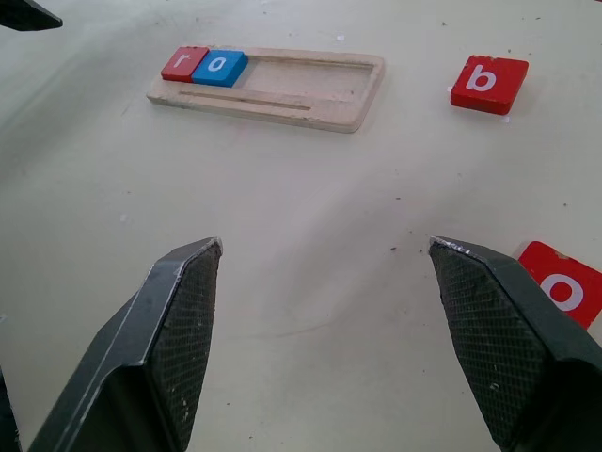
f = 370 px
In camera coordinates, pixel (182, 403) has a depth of 7cm.
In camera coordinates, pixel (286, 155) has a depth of 21cm.
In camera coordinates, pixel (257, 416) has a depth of 15cm.
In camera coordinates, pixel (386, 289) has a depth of 16cm.
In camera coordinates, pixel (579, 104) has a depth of 18cm.
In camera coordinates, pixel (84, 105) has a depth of 31cm.
